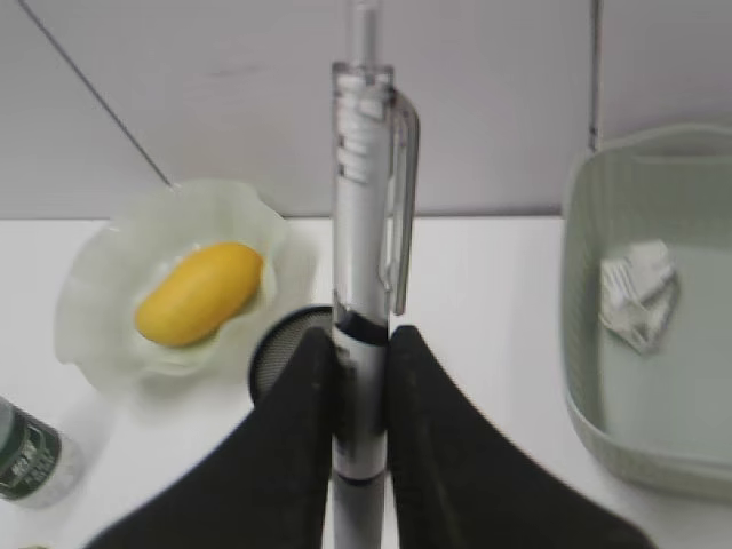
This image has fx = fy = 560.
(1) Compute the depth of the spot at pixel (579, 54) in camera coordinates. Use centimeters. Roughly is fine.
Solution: 36
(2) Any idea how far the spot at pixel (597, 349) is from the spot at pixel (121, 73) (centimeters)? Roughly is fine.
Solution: 43
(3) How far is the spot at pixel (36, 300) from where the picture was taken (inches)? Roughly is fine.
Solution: 24
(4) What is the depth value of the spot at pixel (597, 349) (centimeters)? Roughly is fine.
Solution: 40
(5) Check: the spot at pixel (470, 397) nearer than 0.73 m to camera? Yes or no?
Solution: yes
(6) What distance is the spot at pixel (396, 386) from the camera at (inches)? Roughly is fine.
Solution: 4
